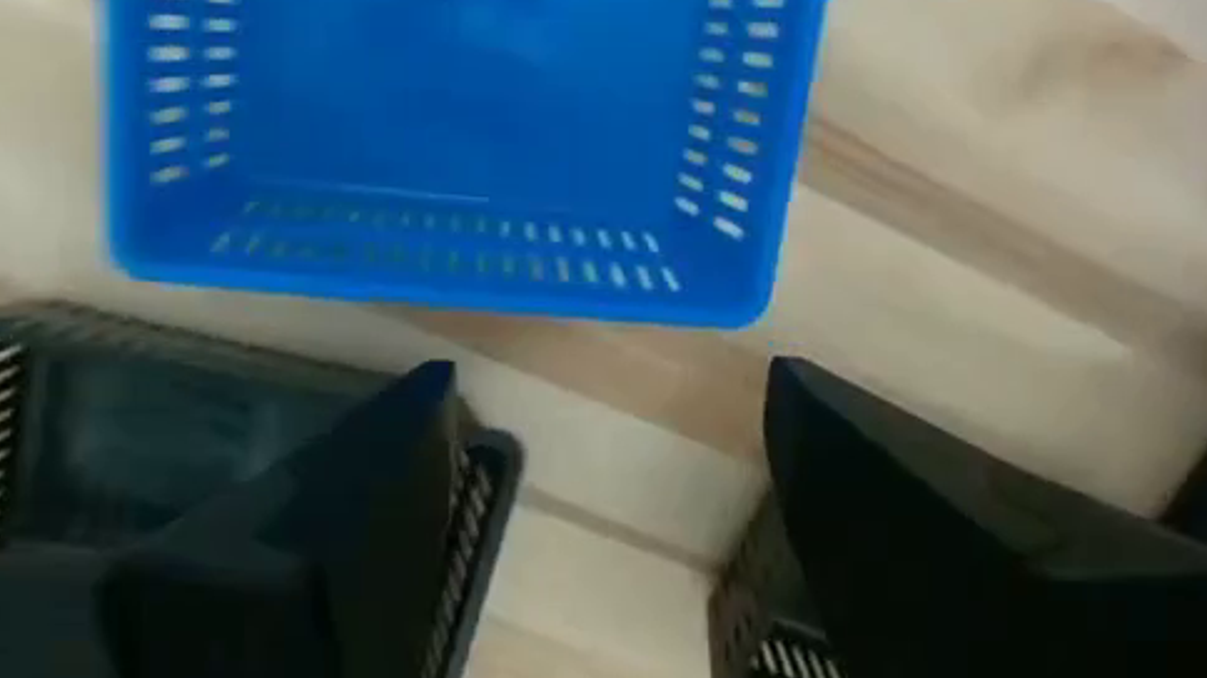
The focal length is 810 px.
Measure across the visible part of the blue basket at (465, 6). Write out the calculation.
Actual size: about 15.6 cm
Edges: (108, 22), (812, 72)
Apparent size = sqrt((812 - 108)^2 + (72 - 22)^2) = 706 px
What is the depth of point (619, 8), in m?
0.23
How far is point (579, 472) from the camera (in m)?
0.27
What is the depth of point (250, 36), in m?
0.22
